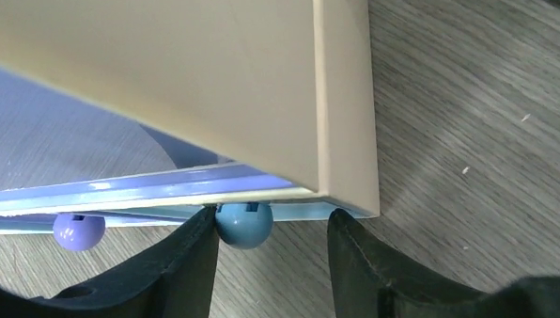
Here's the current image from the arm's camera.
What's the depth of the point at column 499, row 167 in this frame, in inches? around 5.6 in
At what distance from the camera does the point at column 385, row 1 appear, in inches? around 6.7 in
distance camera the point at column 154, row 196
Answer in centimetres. around 9.4 cm
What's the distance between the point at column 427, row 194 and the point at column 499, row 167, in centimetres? around 2.6 cm
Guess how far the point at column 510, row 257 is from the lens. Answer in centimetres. around 13.7 cm
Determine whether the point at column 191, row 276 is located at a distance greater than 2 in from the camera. yes
